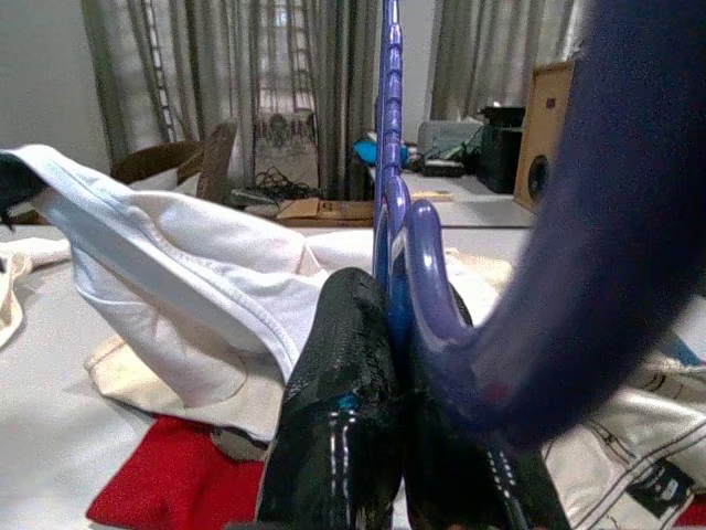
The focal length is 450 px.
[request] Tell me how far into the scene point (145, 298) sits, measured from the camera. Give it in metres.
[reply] 0.263 m
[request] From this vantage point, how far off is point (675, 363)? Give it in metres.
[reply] 0.289 m
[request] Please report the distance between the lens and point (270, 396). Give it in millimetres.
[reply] 304 mm
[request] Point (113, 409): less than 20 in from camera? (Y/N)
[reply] Y
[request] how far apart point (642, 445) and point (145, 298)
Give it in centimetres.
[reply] 32.5 cm
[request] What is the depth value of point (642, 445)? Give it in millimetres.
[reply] 282 mm
